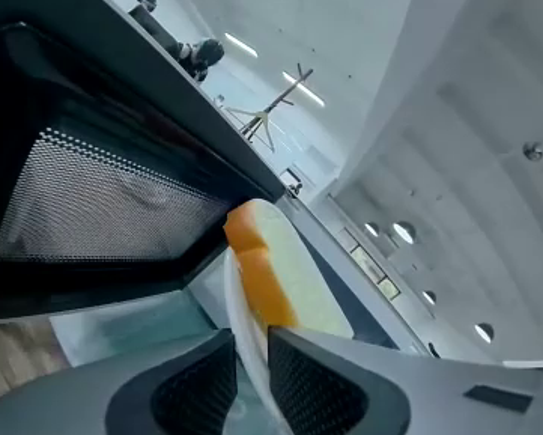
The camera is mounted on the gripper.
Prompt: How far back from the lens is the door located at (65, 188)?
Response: 10.3 centimetres

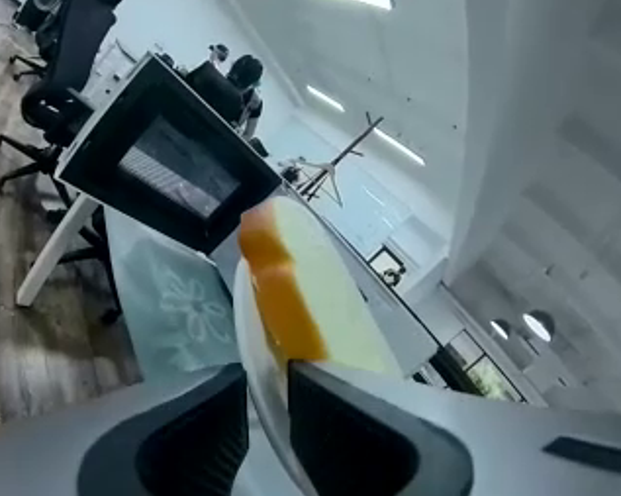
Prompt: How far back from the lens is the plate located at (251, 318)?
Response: 11.6 centimetres

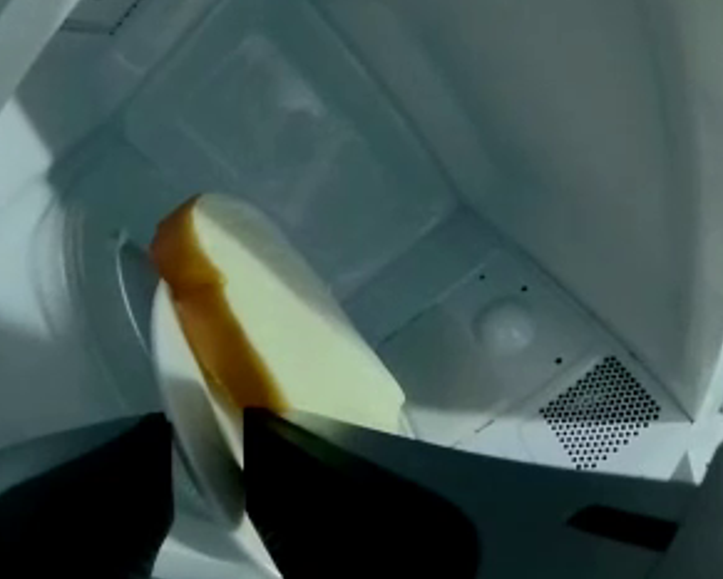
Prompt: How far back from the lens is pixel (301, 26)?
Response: 22.9 centimetres

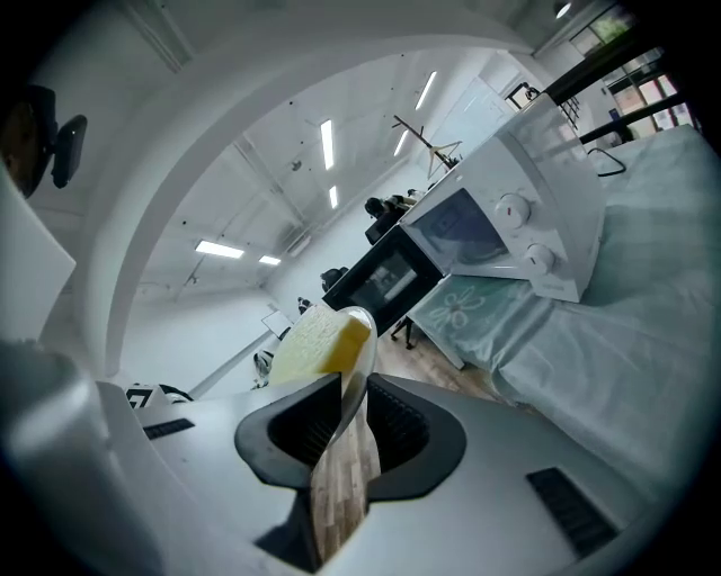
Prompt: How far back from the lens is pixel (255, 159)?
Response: 201.6 centimetres

